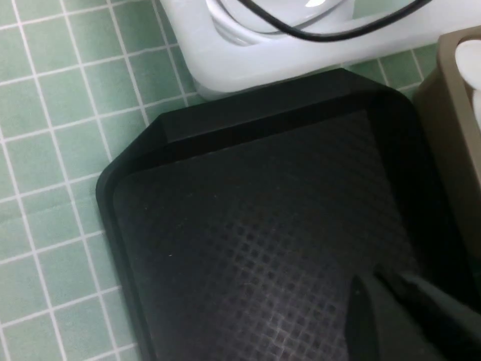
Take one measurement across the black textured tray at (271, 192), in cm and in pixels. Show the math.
Physical size ≈ 30.0 cm
Edges: (119, 275), (439, 184)
Apparent size = √((439 − 119)² + (275 − 184)²) = 333 px
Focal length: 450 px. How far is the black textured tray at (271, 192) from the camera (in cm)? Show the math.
Depth = focal length × physical size ÷ apparent size = 450 × 30.0 ÷ 333 = 40.5 cm
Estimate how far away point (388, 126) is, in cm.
43.2
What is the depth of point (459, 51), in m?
0.361
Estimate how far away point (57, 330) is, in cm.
36.8
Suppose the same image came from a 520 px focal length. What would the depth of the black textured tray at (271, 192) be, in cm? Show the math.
Depth = focal length × physical size ÷ apparent size = 520 × 30.0 ÷ 333 = 46.8 cm
